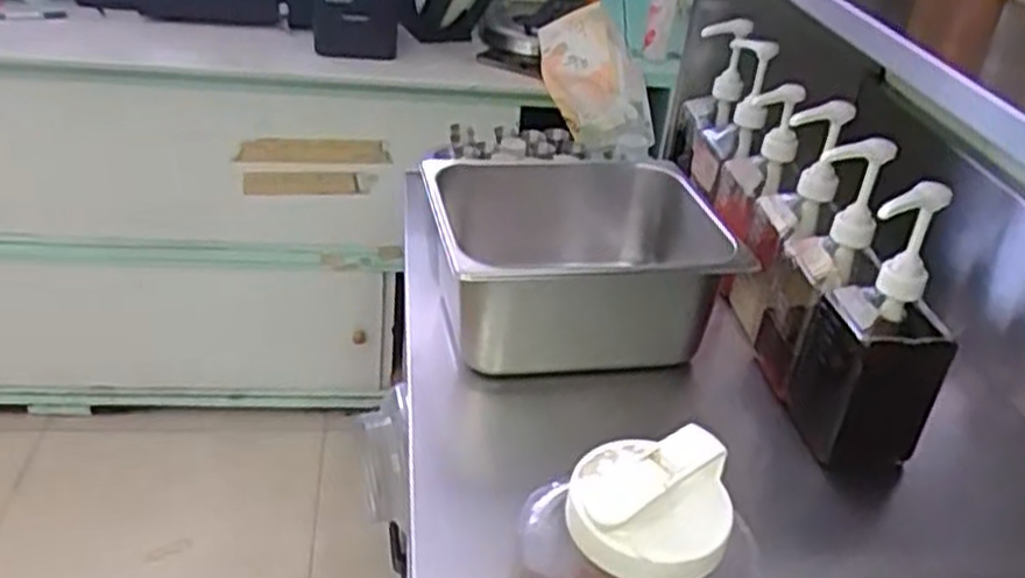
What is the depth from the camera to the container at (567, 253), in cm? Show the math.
Edges: (438, 266), (758, 266)
True size across the view ≈ 36.8 cm
Size in pixels = 758 − 438 = 320 px
Focal length ≈ 890 px
Distance from the camera = focal length × true size / size in pixels = 890 × 36.8 / 320 = 102.3 cm
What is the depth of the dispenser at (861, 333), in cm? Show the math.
Edges: (948, 187), (825, 467)
True size across the view ≈ 29.3 cm
Size in pixels = √((948 − 825)² + (467 − 187)²) = 306 px
Distance from the camera = focal length × true size / size in pixels = 890 × 29.3 / 306 = 85.2 cm
